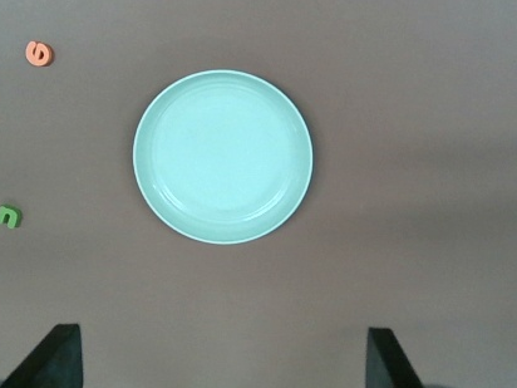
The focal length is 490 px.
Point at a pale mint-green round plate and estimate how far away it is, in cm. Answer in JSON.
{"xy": [222, 141], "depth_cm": 55.4}
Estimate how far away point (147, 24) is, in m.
0.524
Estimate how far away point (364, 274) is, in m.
0.594
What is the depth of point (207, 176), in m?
0.565
